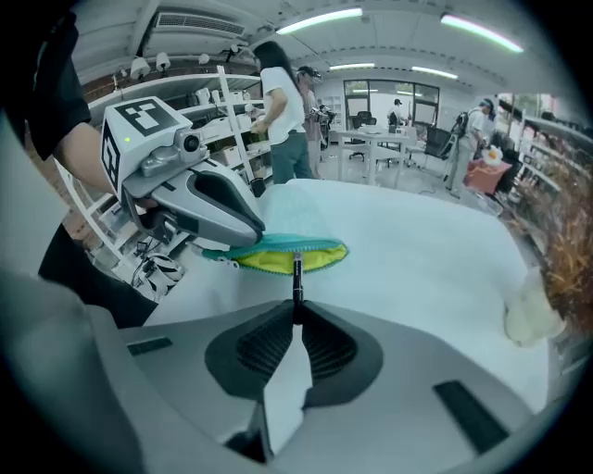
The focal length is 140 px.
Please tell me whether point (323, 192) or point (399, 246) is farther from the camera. point (323, 192)
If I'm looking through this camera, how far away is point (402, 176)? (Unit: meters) about 2.17 meters
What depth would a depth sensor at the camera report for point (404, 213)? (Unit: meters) about 0.27 meters
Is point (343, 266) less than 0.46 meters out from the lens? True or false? true
